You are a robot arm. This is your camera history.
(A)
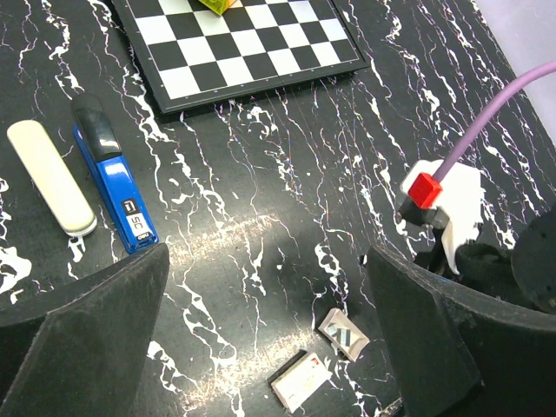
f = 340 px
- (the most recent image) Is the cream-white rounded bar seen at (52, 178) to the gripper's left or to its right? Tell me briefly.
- Left!
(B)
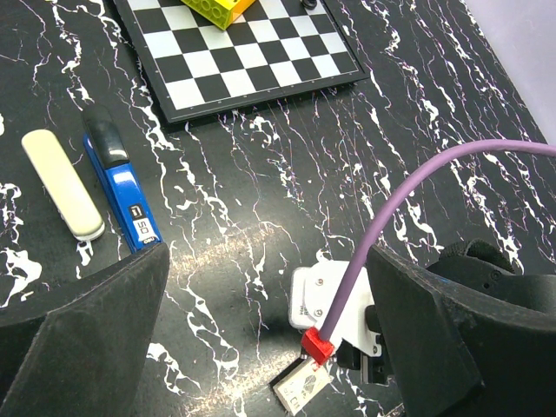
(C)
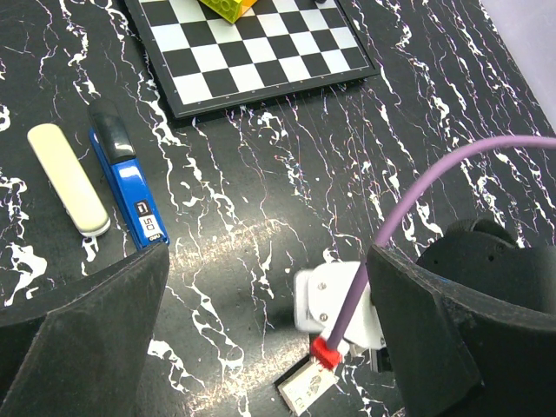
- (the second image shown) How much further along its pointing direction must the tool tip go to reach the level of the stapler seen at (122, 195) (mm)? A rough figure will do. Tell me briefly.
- The stapler seen at (122, 195): 133 millimeters.
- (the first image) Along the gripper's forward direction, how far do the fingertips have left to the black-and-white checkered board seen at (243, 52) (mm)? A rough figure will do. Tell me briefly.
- 343 millimeters in the pointing direction.
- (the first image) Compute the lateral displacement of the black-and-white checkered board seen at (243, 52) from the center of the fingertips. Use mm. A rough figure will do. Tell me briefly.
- 34 millimeters to the left, more or less.
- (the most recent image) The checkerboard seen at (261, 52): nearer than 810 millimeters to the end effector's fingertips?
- yes
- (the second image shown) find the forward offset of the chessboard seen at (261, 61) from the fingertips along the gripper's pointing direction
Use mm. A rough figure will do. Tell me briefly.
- About 361 millimeters along the axis.
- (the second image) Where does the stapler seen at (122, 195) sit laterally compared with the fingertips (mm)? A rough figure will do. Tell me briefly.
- Estimate: 139 millimeters to the left.
